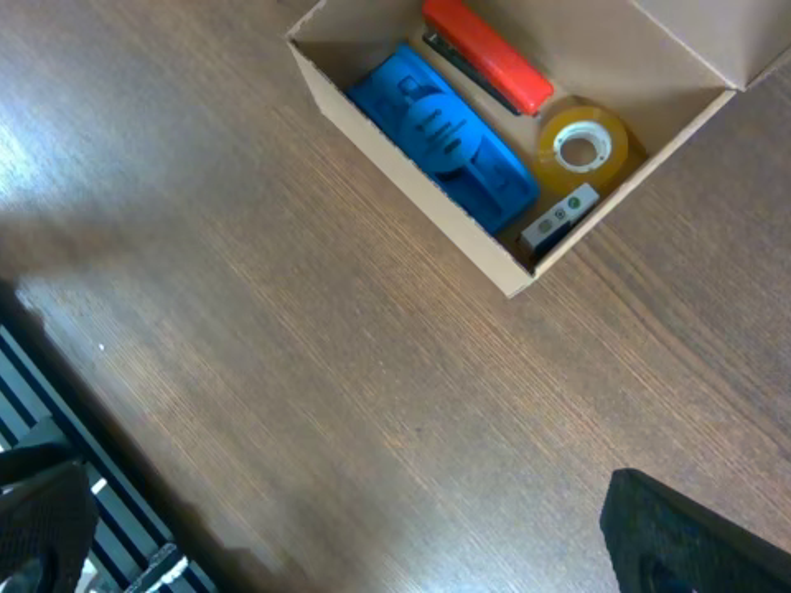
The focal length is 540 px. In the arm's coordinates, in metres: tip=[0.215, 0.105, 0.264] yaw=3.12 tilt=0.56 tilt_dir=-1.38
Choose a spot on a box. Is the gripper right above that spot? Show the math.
Box: pixel (658, 58)
Going straight down, the gripper lands at: (405, 391)
Gap right in the picture: about 0.138 m
Gap up in the picture: about 0.182 m
Picture right, in the arm's axes = (cos(yaw), sin(yaw)) = (cos(3.12), sin(3.12)) = (-1.000, 0.022)
Picture up, in the arm's axes = (-sin(yaw), cos(yaw)) = (-0.022, -1.000)
Move = gap right * picture right + gap up * picture up = 0.138 * (-1.000, 0.022) + 0.182 * (-0.022, -1.000) = (-0.142, -0.179) m
Goal = tip + move = (0.215, 0.105) + (-0.142, -0.179) = (0.073, -0.074) m
Distance to move = sqrt((-0.142)^2 + (-0.179)^2) = 0.228 m
Lined up (within 0.02 m)? 0.228 >= 0.02, so no
